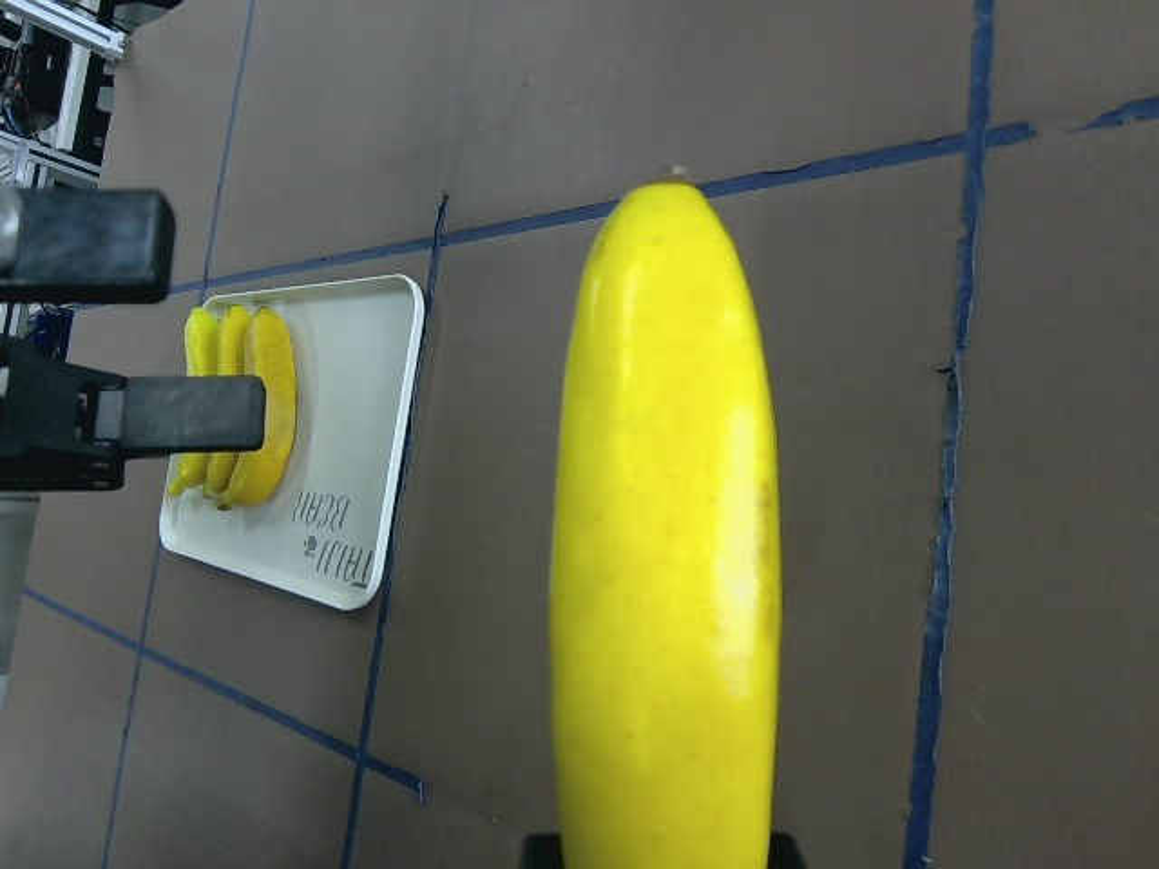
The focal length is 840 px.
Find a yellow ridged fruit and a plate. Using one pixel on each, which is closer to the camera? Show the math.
Yellow ridged fruit: pixel (665, 553), depth ≈ 11.9 cm
Plate: pixel (316, 542), depth ≈ 70.2 cm
Depths: 11.9 < 70.2
Answer: yellow ridged fruit
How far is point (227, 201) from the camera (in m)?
0.921
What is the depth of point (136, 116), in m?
1.152
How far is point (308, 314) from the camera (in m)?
0.768
